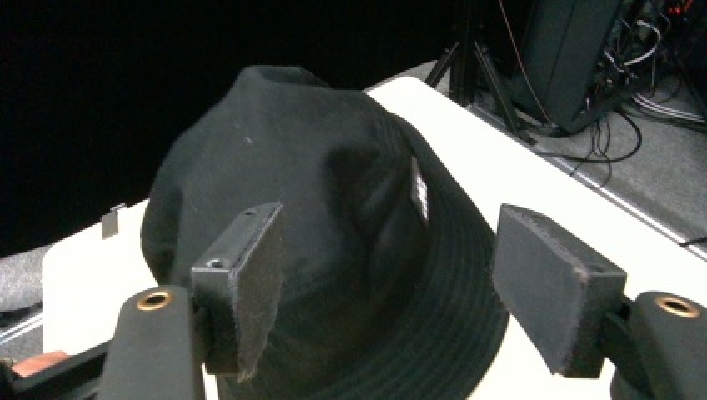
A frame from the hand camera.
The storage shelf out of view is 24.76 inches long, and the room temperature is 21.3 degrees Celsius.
(1) Which one is closer to the lens, the spot at pixel [547, 377] or the stitched brim at [454, 275], in this image?
Solution: stitched brim at [454, 275]
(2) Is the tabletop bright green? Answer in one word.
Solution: No
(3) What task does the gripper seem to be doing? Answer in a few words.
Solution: Picking up a bucket hat
(4) Give me the direct distance from the spot at pixel [249, 159] to the stitched brim at [454, 275]. Give it in cm. Roughly is fine. Leave out the unit.
Solution: 15
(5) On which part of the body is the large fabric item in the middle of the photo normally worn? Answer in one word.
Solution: Head
(6) Given the spot at pixel [205, 287] and the spot at pixel [54, 230], return the one closer to the camera.
Solution: spot at pixel [205, 287]
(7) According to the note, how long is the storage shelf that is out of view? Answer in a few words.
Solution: 24.76 inches
